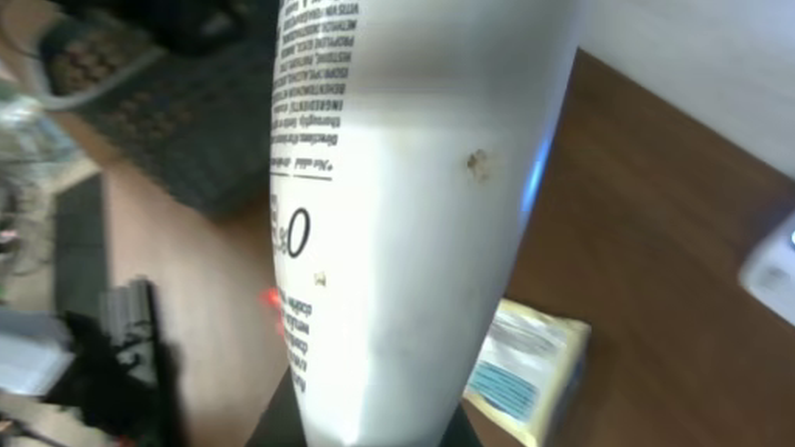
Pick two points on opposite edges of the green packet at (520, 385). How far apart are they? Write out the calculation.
Actual span ≈ 11.8 cm
Endpoints: (503, 427), (549, 315)
Apparent span = sqrt((549 - 503)^2 + (427 - 315)^2) = 121 px
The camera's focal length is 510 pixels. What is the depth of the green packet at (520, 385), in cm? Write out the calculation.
Distance from the camera = focal length * actual span / apparent span = 510 * 11.8 / 121 = 49.7 cm
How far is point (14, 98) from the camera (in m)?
2.23
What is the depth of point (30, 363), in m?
0.45
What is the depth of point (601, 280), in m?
0.54
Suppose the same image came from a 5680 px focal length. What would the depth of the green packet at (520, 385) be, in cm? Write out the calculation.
Distance from the camera = focal length * actual span / apparent span = 5680 * 11.8 / 121 = 553.9 cm
